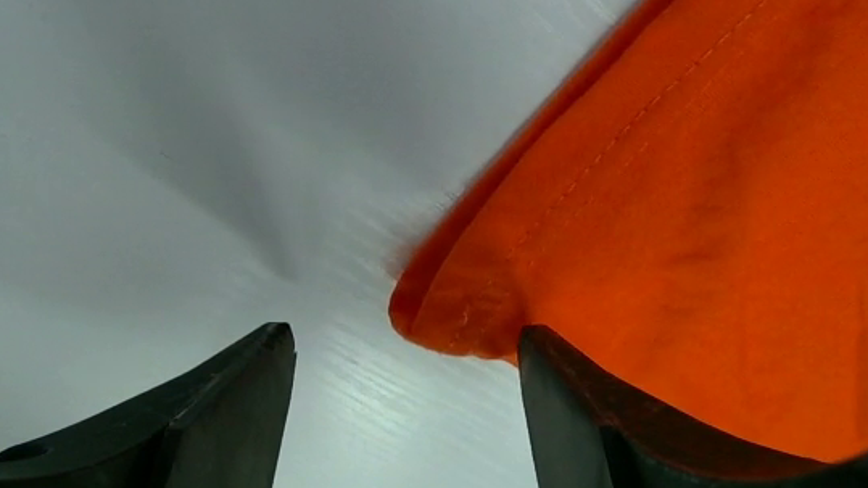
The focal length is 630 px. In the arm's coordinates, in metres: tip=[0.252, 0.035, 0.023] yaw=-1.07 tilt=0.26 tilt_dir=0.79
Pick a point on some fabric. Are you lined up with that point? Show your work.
Fabric: at (714, 213)
Going straight down, the gripper lands at: (404, 320)
Gap right in the image ≈ 0.067 m
Gap up in the image ≈ 0.031 m
Image right, in the arm's axes = (cos(yaw), sin(yaw)) = (cos(-1.07), sin(-1.07)) = (0.480, -0.877)
Image up, in the arm's axes = (-sin(yaw), cos(yaw)) = (0.877, 0.480)
Move = gap right * image right + gap up * image up = 0.067 * (0.480, -0.877) + 0.031 * (0.877, 0.480) = (0.059, -0.044) m
New position = tip + move = (0.252, 0.035) + (0.059, -0.044) = (0.311, -0.009) m
Length of the move = sqrt(0.059^2 + (-0.044)^2) = 0.074 m
Lined up (within 0.02 m)? 0.074 >= 0.02, so no
